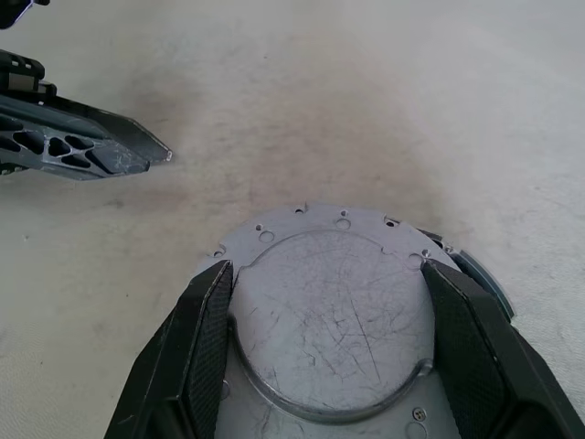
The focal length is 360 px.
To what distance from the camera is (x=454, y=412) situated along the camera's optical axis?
79mm

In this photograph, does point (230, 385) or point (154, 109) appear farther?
point (154, 109)

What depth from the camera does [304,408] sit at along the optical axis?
0.272 feet

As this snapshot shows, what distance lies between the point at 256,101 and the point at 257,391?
0.154 metres

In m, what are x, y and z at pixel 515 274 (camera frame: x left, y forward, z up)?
(-0.080, 0.125, -0.020)

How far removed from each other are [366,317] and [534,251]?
0.078 meters

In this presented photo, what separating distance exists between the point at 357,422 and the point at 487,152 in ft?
0.432

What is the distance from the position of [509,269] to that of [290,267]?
8.1 centimetres

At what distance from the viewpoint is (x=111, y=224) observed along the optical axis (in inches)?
6.19

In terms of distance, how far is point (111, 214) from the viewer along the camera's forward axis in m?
0.160

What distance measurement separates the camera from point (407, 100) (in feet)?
0.610

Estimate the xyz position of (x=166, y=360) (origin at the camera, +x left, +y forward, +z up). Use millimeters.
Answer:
(23, 67, -27)

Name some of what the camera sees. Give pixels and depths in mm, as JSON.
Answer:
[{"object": "lid", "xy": [335, 319], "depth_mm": 95}]

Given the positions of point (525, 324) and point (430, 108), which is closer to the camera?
point (525, 324)

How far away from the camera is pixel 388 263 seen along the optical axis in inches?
4.13

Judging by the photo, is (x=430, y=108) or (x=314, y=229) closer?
(x=314, y=229)

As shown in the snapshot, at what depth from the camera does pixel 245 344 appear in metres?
0.092

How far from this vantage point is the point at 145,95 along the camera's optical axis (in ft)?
0.696
